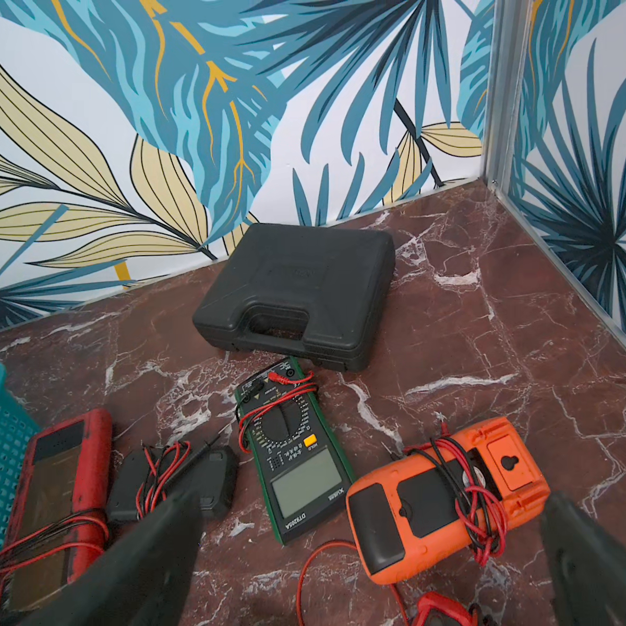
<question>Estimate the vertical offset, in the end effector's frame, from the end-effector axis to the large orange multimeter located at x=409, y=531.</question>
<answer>Down 192 millimetres.</answer>
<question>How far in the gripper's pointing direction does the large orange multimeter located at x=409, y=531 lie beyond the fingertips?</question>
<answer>119 millimetres.</answer>
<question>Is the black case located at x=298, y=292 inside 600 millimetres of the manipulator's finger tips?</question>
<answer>Yes.</answer>
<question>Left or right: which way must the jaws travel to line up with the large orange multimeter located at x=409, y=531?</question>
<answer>Right.</answer>
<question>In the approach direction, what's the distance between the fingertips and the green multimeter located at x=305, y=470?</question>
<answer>185 millimetres.</answer>
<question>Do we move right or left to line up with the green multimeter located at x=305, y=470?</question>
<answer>Left.</answer>
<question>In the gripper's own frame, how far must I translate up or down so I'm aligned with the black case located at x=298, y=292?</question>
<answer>Down 94 millimetres.</answer>
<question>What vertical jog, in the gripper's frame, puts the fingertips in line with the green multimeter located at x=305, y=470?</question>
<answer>Down 205 millimetres.</answer>
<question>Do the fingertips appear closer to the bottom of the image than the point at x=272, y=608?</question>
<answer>No.</answer>
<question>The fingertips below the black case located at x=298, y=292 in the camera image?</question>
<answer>Yes.</answer>
